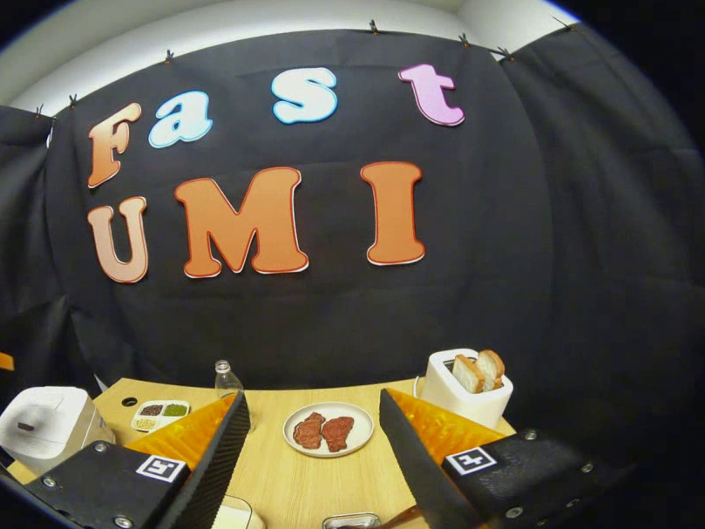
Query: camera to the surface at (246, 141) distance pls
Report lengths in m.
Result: approximately 0.669 m
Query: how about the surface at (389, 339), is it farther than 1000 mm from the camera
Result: no
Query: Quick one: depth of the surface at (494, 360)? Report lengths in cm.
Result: approximately 45.9 cm
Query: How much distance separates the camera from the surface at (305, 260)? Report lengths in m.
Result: approximately 0.732 m
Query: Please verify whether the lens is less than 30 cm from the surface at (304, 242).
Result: no
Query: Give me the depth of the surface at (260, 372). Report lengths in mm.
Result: approximately 784 mm
